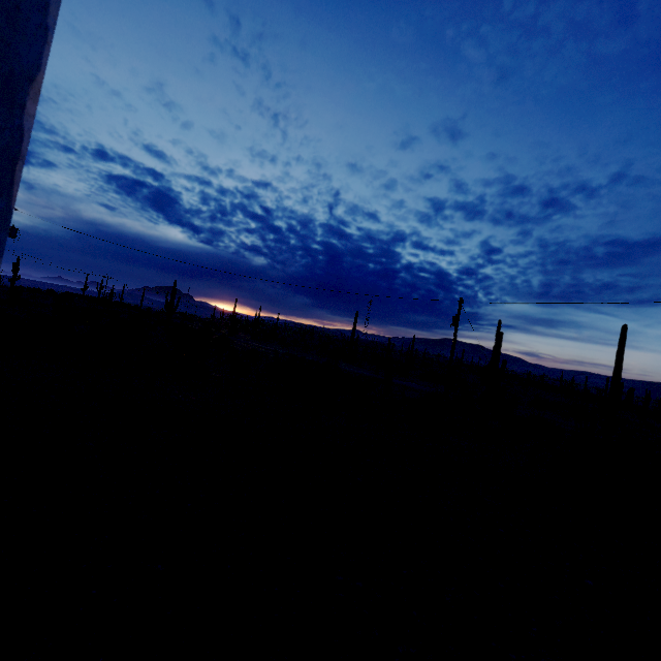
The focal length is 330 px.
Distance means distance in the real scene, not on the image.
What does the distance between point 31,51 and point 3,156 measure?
19 centimetres

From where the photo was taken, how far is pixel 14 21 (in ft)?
1.73

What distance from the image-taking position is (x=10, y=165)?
570 mm

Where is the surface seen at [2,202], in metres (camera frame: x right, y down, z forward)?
(-0.56, -0.22, 0.57)

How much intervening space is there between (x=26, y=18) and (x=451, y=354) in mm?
24755

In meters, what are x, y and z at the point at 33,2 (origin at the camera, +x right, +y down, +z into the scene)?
(-0.50, -0.55, 0.55)

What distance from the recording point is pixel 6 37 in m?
0.52

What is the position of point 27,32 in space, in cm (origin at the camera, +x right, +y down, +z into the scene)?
(-51, -50, 55)

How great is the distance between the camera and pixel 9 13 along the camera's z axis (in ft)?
1.70

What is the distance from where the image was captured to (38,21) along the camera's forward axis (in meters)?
0.57

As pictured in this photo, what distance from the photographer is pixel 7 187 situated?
1.88ft

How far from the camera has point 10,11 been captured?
0.52 m

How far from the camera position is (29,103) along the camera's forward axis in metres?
0.58

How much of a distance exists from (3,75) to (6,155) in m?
0.12

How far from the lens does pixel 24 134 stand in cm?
58
